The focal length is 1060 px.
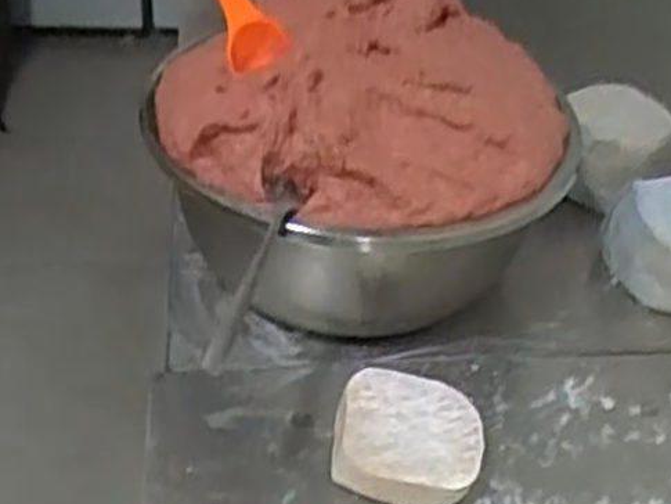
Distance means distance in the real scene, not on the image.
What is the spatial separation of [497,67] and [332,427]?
0.238 m

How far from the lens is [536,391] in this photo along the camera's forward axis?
0.669m

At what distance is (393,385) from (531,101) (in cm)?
18.9

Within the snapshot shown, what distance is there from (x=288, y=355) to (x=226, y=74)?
0.193m

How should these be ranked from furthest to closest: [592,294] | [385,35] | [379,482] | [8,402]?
[8,402], [592,294], [385,35], [379,482]

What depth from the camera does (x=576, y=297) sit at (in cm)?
74.3

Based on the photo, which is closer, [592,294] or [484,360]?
[484,360]

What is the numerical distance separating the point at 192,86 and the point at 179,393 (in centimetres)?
19.4

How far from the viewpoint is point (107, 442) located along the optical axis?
1.810 m

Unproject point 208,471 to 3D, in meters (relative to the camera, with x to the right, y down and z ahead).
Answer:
(-0.074, 0.127, 0.620)

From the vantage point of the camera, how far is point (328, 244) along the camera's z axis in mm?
613

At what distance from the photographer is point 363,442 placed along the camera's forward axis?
1.980 feet

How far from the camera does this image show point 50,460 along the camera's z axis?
1.796 m

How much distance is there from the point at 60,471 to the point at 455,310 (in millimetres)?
1255

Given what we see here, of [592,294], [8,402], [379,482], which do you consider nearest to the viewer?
[379,482]

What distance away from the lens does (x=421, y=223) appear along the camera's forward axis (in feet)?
1.995

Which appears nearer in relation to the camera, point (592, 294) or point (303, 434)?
point (303, 434)

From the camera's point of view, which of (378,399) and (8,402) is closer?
(378,399)

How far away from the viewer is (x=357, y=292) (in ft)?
2.170

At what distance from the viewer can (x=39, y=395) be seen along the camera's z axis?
1854 millimetres

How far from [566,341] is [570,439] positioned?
8.0 centimetres

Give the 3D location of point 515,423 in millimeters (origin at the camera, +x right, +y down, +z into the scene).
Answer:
(111, 106, 654)

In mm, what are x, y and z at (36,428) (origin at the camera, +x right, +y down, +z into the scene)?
(-509, 301, 1831)
